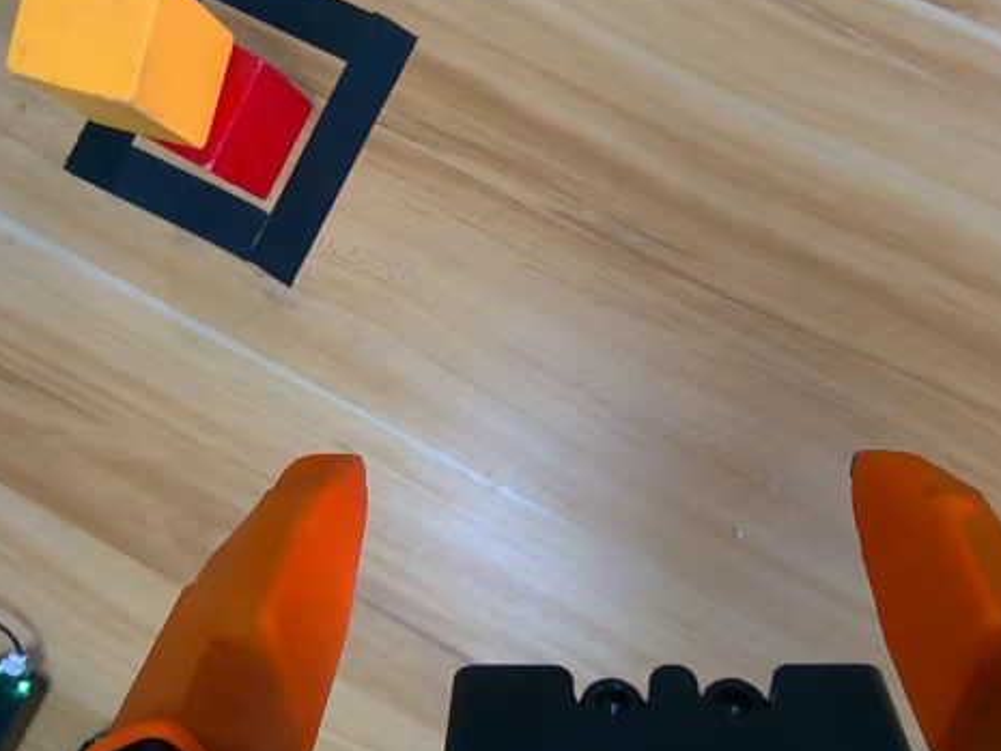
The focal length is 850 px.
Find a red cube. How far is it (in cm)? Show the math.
Location: (250, 123)
Endpoints: (211, 171), (275, 69)
Size in pixels = sqrt((275 - 211)^2 + (171 - 69)^2) = 120 px
Actual size ≈ 4.0 cm
Depth = focal length * actual size / size in pixels = 850 * 4.0 / 120 = 28.3 cm
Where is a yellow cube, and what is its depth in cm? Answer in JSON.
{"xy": [113, 37], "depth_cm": 23.3}
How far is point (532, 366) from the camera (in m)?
0.30
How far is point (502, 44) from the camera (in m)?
0.30
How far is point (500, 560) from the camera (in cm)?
30.6
